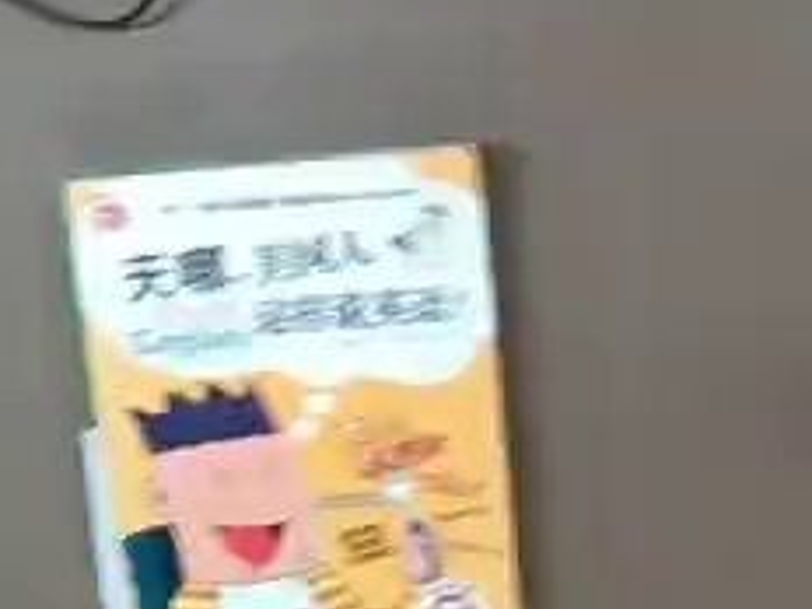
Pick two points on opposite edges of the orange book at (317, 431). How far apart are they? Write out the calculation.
Actual size ≈ 18.4 cm
Edge pixels: (87, 451), (502, 416)
Apparent size = √((502 - 87)² + (451 - 416)²) = 416 px
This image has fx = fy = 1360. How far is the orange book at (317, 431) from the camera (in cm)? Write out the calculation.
Depth = focal length · actual size / apparent size = 1360 · 18.4 / 416 = 60.2 cm
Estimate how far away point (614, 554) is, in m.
0.611
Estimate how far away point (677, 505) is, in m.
0.605
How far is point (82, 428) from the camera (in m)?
0.622
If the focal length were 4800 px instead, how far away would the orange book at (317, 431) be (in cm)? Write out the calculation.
Depth = focal length · actual size / apparent size = 4800 · 18.4 / 416 = 212.3 cm
